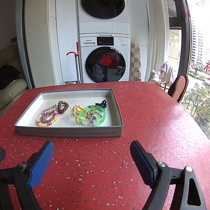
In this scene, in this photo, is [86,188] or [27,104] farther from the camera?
[27,104]

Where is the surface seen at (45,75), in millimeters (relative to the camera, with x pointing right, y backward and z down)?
(-596, -964, -315)

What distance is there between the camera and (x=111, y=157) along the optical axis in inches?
8.15

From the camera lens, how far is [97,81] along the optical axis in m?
1.371

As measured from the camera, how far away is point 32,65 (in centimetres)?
87.9

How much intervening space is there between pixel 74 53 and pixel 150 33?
0.897 meters

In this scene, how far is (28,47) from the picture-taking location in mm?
778

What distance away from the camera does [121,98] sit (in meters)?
0.424

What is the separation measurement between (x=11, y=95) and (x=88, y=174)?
0.959 meters

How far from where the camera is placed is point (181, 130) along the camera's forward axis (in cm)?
26.7

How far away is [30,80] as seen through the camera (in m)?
0.964

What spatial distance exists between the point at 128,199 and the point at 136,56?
1.466m

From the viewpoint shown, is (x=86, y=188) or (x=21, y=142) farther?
(x=21, y=142)

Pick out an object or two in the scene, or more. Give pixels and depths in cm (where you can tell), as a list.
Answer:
- brown coil tie (63, 106)
- chair (179, 87): 71.6 cm
- yellow cord (76, 111)
- pink-and-yellow coil band (47, 119)
- green bangle (93, 115)
- red speckled table (94, 178): 16.5 cm

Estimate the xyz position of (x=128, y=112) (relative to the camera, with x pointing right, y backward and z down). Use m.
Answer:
(0.074, -0.346, 0.023)

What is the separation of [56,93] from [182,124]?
1.555 ft

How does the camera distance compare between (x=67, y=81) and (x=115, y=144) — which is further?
(x=67, y=81)

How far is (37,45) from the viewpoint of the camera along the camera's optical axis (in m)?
0.787
